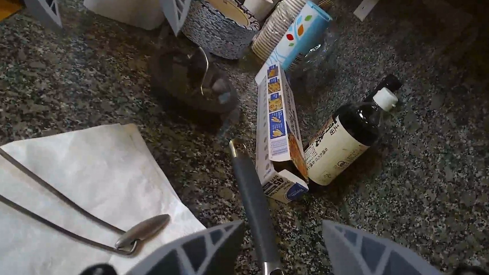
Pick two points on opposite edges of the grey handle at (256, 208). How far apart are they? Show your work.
Actual size ≈ 14.7 cm
Edge pixels: (237, 139), (271, 263)
Size in the image = √((271 − 237)² + (263 − 139)²) = 129 px
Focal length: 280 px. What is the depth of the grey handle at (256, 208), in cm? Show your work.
Distance = focal length × actual size ÷ size in the image = 280 × 14.7 ÷ 129 = 31.9 cm
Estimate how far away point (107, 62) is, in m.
0.392
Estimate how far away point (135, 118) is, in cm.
35.6
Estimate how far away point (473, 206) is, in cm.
31.8
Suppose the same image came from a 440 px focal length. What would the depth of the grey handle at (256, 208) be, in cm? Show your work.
Distance = focal length × actual size ÷ size in the image = 440 × 14.7 ÷ 129 = 50.1 cm
